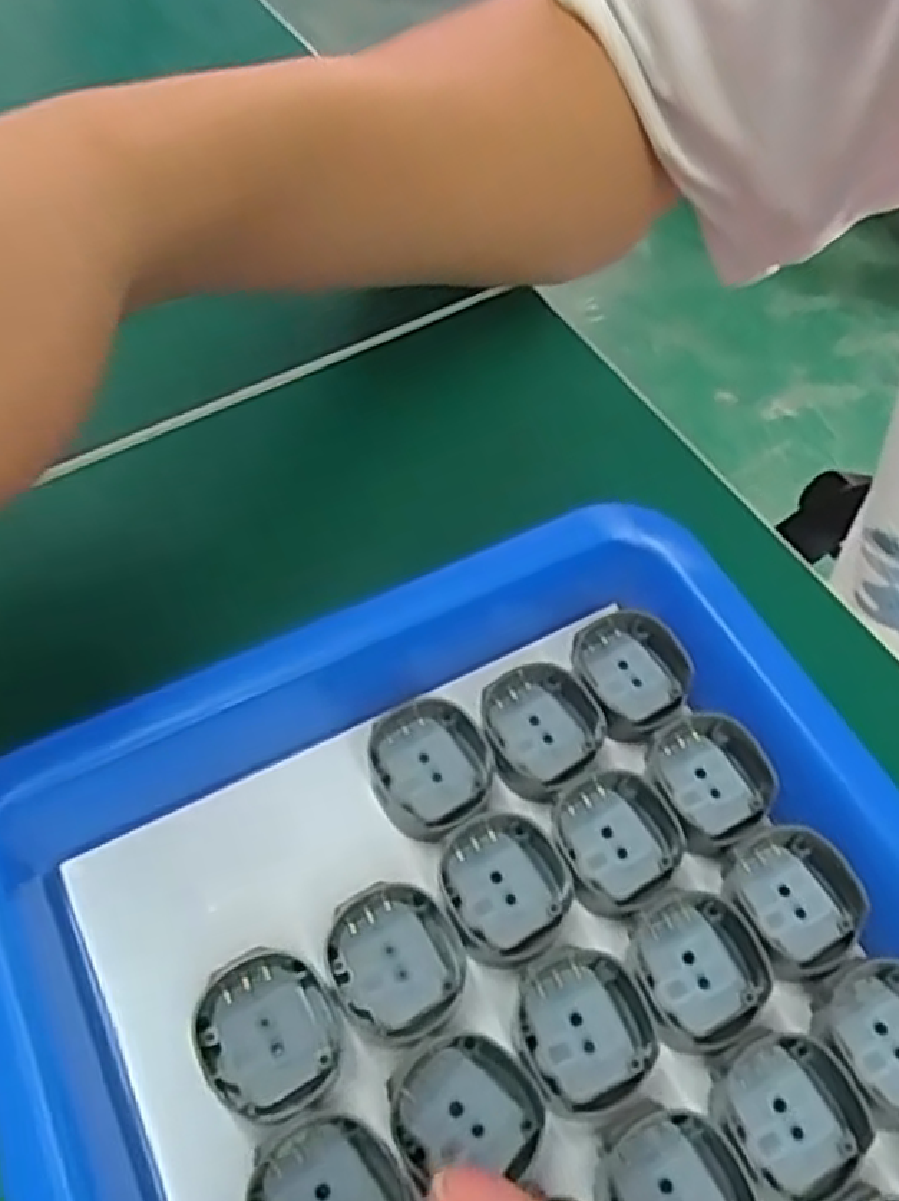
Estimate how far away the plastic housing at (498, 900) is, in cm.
20.8
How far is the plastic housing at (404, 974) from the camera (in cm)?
19.8
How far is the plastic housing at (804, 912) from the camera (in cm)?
21.0
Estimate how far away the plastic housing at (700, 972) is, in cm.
20.2
